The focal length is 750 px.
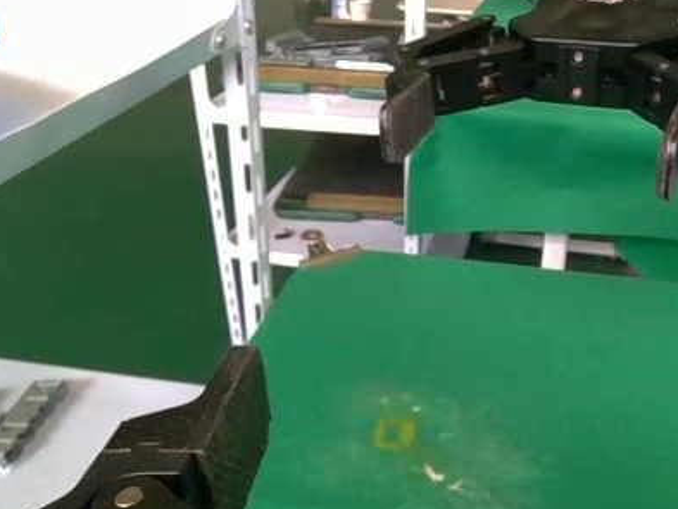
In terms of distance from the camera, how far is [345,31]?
2.026 metres

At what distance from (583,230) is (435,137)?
32.4 centimetres

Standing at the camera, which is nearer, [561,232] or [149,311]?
[561,232]

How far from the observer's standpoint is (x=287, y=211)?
76.26 inches

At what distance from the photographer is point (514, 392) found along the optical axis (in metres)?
0.622

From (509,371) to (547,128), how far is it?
801mm

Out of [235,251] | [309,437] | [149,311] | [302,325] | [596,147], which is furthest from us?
[149,311]

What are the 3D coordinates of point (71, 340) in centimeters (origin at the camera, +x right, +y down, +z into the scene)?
(-71.4, 23.9, 214.5)

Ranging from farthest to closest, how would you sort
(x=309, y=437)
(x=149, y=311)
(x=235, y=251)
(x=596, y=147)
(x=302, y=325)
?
1. (x=149, y=311)
2. (x=235, y=251)
3. (x=596, y=147)
4. (x=302, y=325)
5. (x=309, y=437)

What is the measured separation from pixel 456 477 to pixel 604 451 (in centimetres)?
12.2

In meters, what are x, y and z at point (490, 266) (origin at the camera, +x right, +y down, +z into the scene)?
(0.167, 0.013, 0.812)

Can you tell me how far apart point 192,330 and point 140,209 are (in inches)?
32.26

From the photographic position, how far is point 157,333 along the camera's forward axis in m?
2.164

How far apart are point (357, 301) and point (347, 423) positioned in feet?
0.594

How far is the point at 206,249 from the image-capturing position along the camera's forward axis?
2574 mm

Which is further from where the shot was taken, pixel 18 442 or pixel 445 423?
pixel 18 442

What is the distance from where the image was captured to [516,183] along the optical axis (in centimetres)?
138.1

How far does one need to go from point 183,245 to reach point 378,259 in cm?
184.2

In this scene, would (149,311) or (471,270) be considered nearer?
(471,270)

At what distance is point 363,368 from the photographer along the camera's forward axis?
0.661m

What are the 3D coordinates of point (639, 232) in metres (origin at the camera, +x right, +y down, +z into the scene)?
(0.557, -0.044, 1.339)

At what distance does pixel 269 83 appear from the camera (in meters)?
1.757

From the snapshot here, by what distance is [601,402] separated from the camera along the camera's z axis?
605 mm
